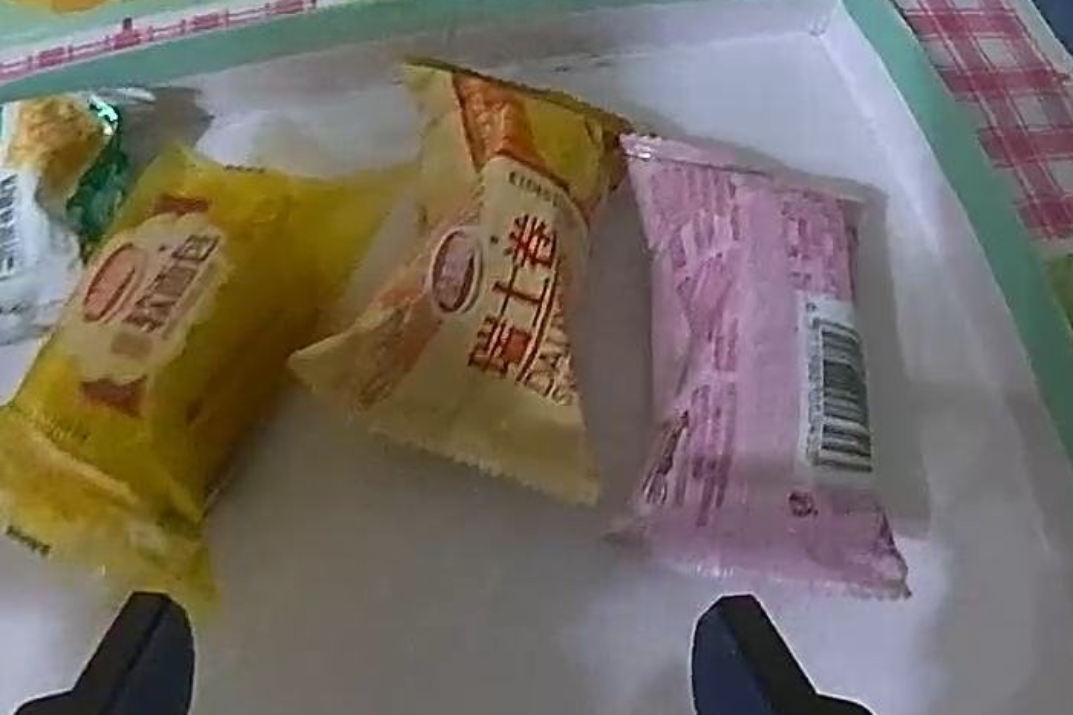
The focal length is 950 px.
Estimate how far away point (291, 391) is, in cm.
22.2
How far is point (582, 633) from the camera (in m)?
0.196
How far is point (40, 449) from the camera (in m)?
0.174
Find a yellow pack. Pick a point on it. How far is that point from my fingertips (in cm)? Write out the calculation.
Where the fingertips would meet: at (442, 617), depth: about 12.9 cm
Yellow pack: at (216, 270), depth: about 18.1 cm
Forward = object depth - fingertip depth = 18.1 - 12.9 = 5.2 cm
Right of the fingertips: about -4.4 cm
Down from the fingertips: about -5.4 cm
Distance = sqrt(forward^2 + right^2 + down^2) = sqrt(5.2^2 + (-4.4)^2 + (-5.4)^2) = 8.7 cm
